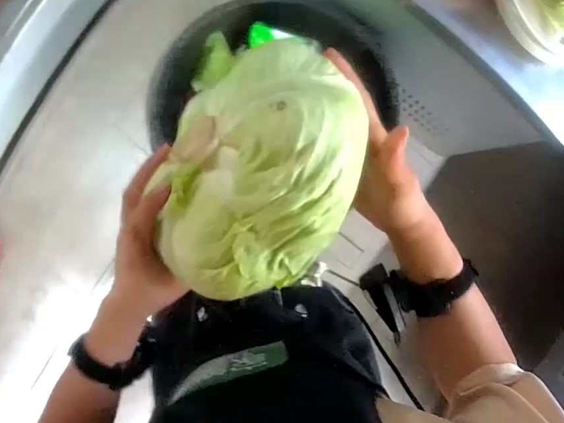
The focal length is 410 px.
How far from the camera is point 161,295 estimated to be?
0.341 meters

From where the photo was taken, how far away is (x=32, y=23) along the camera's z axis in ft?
3.424

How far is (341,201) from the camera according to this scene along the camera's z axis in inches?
9.42

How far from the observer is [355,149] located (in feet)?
0.815

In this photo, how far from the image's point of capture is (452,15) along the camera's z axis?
622mm

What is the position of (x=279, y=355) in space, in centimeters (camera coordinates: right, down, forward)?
(-0.1, 14.4, 39.1)

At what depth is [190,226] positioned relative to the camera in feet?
0.857

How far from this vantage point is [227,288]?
0.846ft

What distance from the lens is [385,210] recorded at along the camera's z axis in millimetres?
318

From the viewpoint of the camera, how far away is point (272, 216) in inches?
9.13

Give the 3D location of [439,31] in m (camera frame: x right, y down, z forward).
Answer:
(0.290, -0.328, 0.650)

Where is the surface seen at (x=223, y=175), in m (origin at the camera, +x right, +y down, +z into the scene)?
(-0.037, -0.023, 0.252)
